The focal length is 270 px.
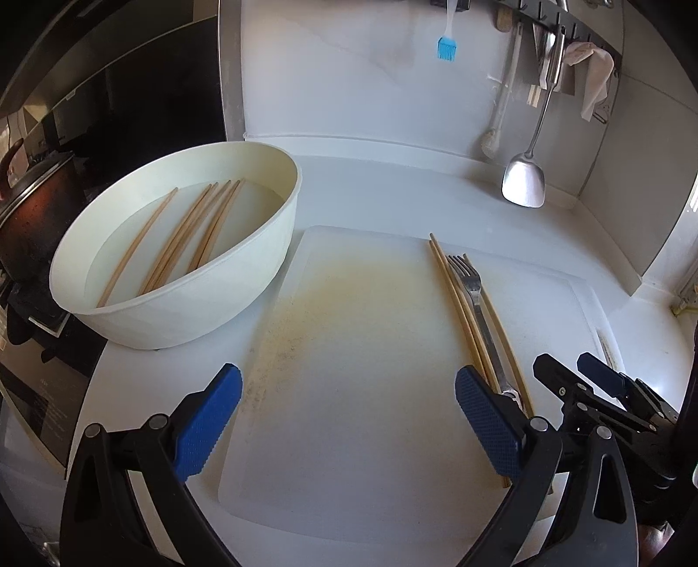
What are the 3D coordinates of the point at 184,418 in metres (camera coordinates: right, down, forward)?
(-0.052, 0.040, 0.065)

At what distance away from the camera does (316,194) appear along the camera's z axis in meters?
0.345

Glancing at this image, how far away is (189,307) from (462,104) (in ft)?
1.628

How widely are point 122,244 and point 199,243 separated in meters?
0.122

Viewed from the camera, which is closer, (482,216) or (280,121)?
(482,216)

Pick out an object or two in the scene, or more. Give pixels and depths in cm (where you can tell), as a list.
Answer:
- dark pot (31,218)
- metal fork (478,308): 21.5 cm
- white cutting board (362,349): 18.9 cm
- steel spatula (526,175): 35.4 cm
- cream bowl (262,262): 18.7 cm
- blue silicone brush (447,46)

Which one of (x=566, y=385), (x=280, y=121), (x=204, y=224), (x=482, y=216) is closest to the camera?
(x=566, y=385)

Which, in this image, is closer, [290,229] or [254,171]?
[290,229]

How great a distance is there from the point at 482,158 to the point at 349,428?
1.655 feet

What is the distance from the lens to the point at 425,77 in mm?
329

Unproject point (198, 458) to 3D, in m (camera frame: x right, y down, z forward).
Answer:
(-0.047, 0.052, 0.062)

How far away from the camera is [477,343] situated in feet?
0.627

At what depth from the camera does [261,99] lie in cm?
37.4

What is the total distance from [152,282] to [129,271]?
50 millimetres

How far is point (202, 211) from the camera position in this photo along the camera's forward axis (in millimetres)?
270

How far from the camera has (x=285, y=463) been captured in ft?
0.437

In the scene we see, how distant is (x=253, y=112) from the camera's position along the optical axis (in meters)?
0.392

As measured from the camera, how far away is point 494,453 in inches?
2.61
